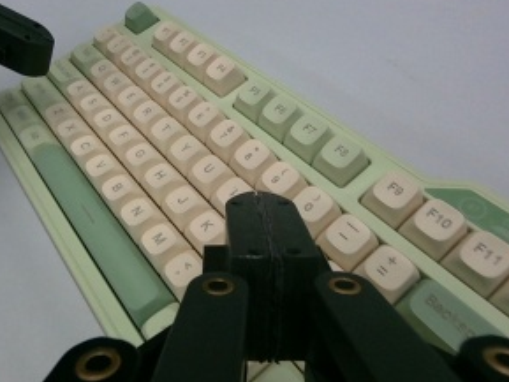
The keyboard at [154, 129] is the target; the vertical direction the darker green space bar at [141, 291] needs to travel in the image is up.
With the camera unmoved, the horizontal direction the darker green space bar must move in to be centred is right.
